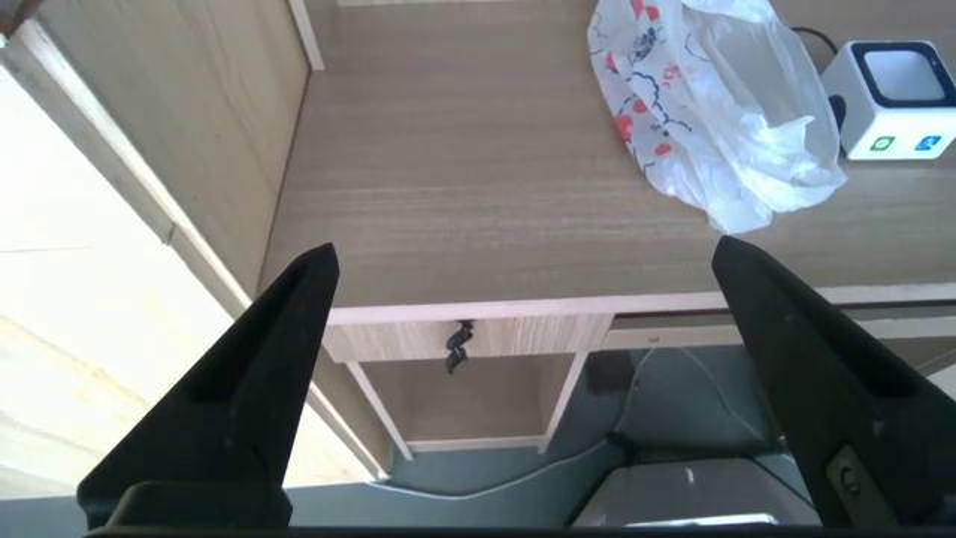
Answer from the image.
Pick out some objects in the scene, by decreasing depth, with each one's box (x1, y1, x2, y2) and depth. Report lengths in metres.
- white electronic device: [822, 42, 956, 160], 0.460 m
- white plastic bag: [589, 0, 847, 233], 0.370 m

